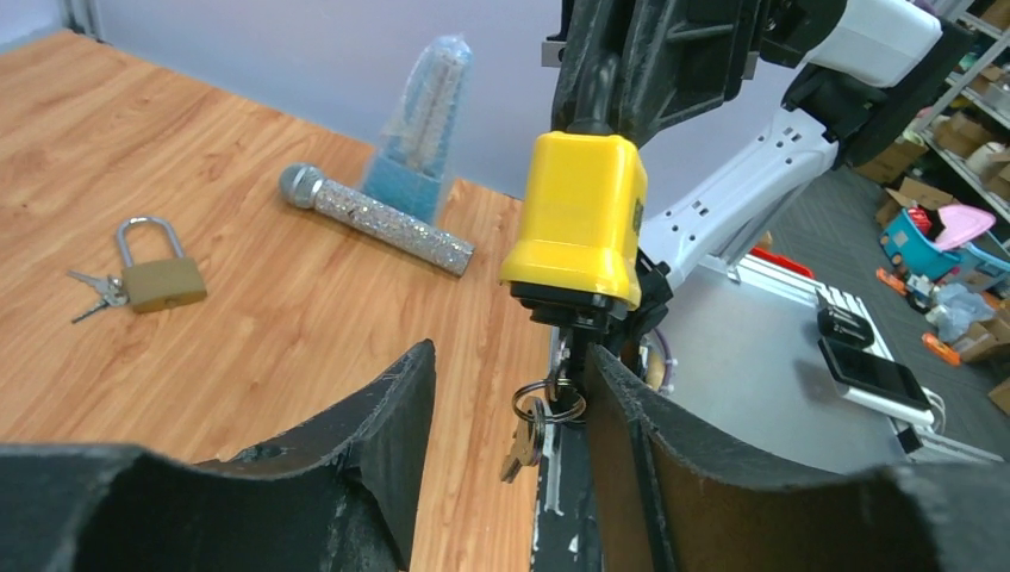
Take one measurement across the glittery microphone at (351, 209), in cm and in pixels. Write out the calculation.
Physical size ≈ 22.8 cm
Edges: (281, 174), (466, 266)
Apparent size = √((466 − 281)² + (266 − 174)²) = 207 px
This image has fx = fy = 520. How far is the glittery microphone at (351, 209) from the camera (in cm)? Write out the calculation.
Depth = focal length × physical size / apparent size = 520 × 22.8 / 207 = 57.3 cm
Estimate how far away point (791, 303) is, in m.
0.835
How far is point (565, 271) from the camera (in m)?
0.104
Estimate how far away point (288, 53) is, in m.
0.722
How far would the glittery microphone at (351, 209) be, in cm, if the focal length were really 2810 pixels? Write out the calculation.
Depth = focal length × physical size / apparent size = 2810 × 22.8 / 207 = 309.5 cm
